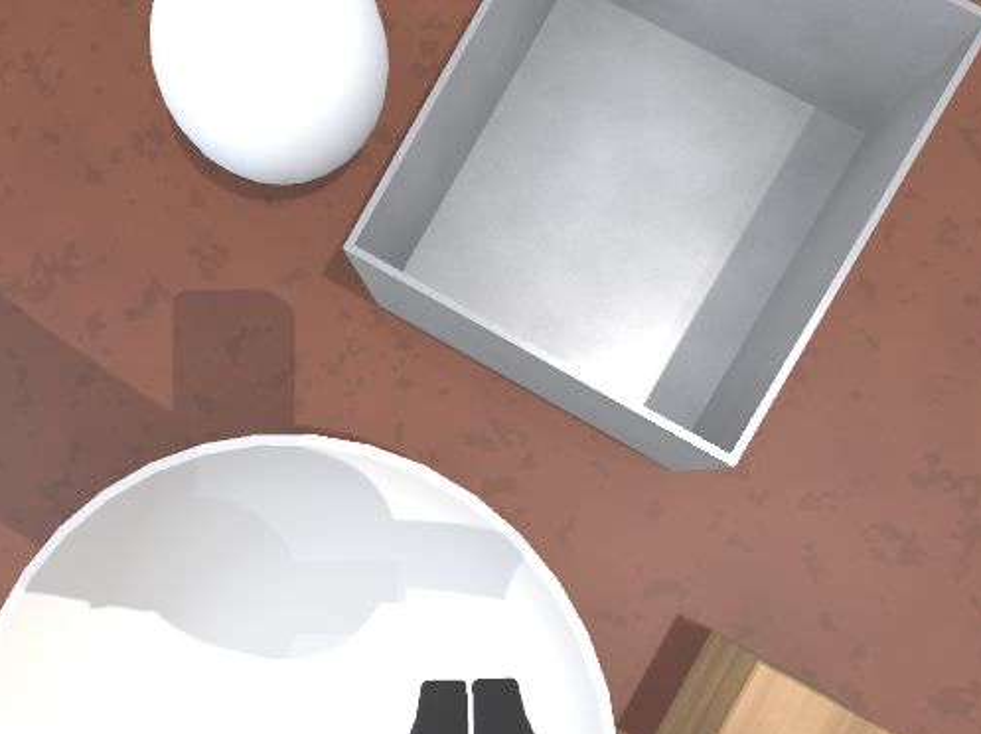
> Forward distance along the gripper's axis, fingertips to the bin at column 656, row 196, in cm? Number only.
10.7
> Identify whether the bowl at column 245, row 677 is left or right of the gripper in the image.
left
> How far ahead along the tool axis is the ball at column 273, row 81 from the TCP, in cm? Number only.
5.7
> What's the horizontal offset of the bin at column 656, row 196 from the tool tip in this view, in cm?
right 6.1
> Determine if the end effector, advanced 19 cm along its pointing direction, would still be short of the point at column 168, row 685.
no
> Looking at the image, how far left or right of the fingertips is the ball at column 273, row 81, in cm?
left 5.0
